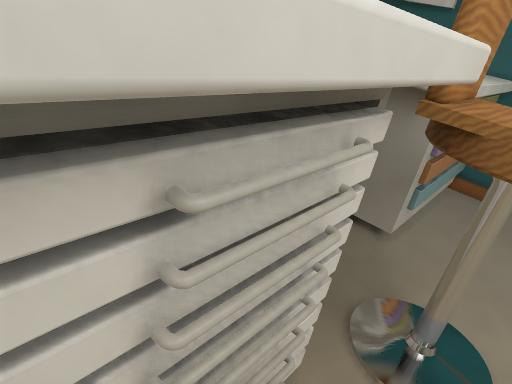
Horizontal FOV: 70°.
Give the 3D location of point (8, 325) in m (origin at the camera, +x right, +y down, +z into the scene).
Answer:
(-0.170, 0.092, 0.252)

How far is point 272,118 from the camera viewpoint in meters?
0.471

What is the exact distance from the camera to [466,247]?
3.221ft

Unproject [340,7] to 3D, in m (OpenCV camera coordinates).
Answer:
(0.054, -0.117, 0.233)

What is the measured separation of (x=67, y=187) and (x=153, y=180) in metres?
0.069

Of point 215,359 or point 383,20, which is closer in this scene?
point 383,20

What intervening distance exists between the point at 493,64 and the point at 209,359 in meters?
2.698

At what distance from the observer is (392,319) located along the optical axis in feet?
4.082

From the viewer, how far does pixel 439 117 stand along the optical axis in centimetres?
78.1

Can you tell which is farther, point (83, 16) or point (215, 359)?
point (215, 359)

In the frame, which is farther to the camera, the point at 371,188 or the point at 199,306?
the point at 371,188

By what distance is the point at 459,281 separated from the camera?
101.1cm

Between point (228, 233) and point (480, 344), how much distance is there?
126.6cm

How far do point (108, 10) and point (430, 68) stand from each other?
40.2 centimetres

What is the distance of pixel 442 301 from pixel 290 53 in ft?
3.474

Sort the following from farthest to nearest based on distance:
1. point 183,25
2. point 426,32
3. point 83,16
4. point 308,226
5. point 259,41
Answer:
point 308,226
point 426,32
point 259,41
point 183,25
point 83,16

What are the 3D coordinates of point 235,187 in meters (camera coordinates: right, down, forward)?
(-0.017, -0.004, 0.313)

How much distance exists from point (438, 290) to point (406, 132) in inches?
30.35

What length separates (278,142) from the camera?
41.4 cm

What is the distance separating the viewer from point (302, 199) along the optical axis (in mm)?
528

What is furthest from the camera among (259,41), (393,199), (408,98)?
(393,199)

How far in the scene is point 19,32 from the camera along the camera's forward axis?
0.110 meters

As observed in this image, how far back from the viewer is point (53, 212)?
0.241 meters
